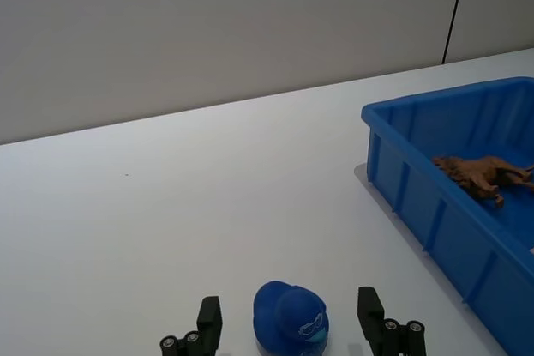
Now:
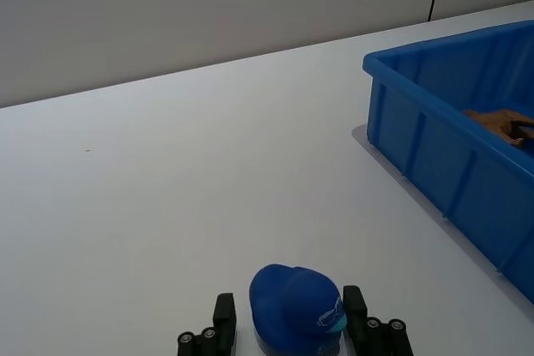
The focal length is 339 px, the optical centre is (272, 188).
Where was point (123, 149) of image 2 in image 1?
[156, 174]
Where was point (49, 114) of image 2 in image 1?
[96, 139]
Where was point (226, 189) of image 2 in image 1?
[238, 214]
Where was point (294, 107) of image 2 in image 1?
[305, 144]
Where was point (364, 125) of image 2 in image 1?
[365, 164]
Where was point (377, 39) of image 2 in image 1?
[390, 80]
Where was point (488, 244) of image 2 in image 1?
[457, 279]
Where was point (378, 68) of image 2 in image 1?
[373, 119]
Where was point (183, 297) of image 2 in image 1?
[194, 304]
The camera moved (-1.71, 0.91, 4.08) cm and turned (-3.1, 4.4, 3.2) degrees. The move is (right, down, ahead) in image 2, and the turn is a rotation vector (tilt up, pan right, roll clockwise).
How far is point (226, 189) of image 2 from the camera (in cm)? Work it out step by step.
Same point in image 1: (238, 214)
Lens distortion: small
Without the rotation = (238, 214) rotated by (3.1, -4.4, -3.2) degrees = (213, 198)
Shift in x = 213 - 226 = -13 px
Pixels from centre = 213 - 272 = -59 px
Depth = (focal length * move right - pixels from centre * move ahead) / shift = (339 * (-1.71) - (-59) * 4.08) / (-13) = (-579.69 - (-240.72)) / (-13) = -338.97 / (-13) = 26.1 cm
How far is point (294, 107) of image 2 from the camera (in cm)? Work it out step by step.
Same point in image 1: (305, 144)
Lens distortion: small
Without the rotation = (305, 144) rotated by (3.1, -4.4, -3.2) degrees = (276, 124)
Shift in x = 276 - 294 = -18 px
Pixels from centre = 276 - 272 = 4 px
Depth = (focal length * move right - pixels from centre * move ahead) / shift = (339 * (-1.71) - 4 * 4.08) / (-18) = (-579.69 - 16.32) / (-18) = -596.01 / (-18) = 33.1 cm
